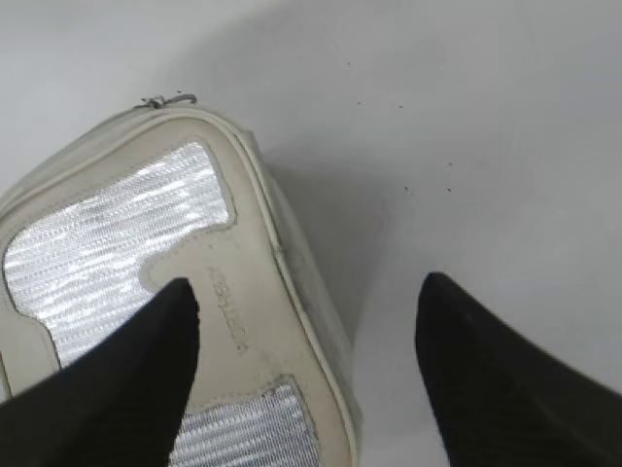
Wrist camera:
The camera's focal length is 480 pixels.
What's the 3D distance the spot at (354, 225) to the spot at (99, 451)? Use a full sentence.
Between the spot at (354, 225) and the spot at (99, 451), the distance is 28.1 centimeters.
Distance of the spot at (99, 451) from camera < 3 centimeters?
no
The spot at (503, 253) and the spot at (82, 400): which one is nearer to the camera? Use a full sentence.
Looking at the spot at (503, 253) and the spot at (82, 400), the camera sits closer to the spot at (82, 400).
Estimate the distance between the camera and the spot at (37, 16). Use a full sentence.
Seen from the camera, the spot at (37, 16) lies at a depth of 37.4 centimeters.
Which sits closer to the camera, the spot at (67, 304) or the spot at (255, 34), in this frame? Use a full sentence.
Of the two, the spot at (67, 304) and the spot at (255, 34), the one nearest the camera is the spot at (67, 304).
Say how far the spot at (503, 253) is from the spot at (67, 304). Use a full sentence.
From the spot at (503, 253) to the spot at (67, 304) it is 26.9 centimeters.
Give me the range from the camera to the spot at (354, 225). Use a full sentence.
The spot at (354, 225) is at a depth of 34.1 centimeters.
